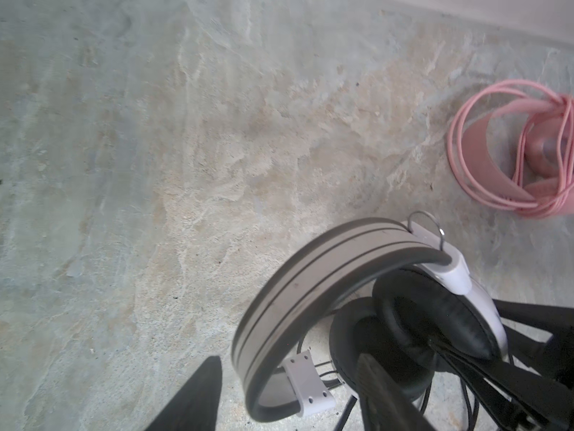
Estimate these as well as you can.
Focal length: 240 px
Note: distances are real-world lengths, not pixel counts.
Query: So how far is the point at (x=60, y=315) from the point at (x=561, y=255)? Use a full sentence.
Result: A straight line from the point at (x=60, y=315) to the point at (x=561, y=255) would be 27.3 in long.
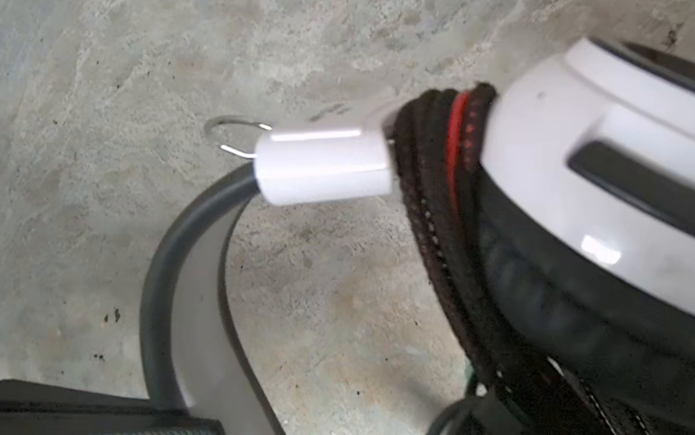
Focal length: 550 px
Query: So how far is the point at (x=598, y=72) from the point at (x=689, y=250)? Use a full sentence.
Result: A straight line from the point at (x=598, y=72) to the point at (x=689, y=250) would be 1.2 in long.
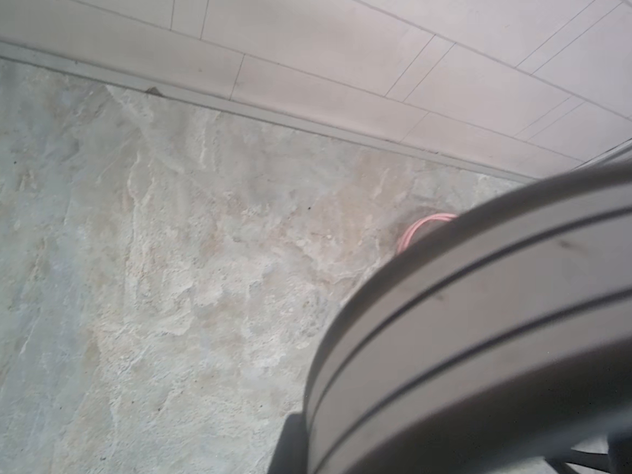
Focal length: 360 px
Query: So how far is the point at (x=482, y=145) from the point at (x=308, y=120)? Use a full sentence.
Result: A straight line from the point at (x=482, y=145) to the point at (x=308, y=120) would be 14.9 in long.
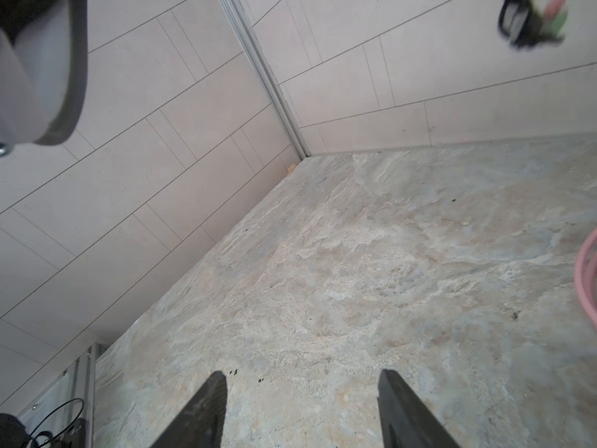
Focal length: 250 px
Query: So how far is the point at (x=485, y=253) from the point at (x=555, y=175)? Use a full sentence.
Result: A straight line from the point at (x=485, y=253) to the point at (x=555, y=175) would be 5.5 in long.
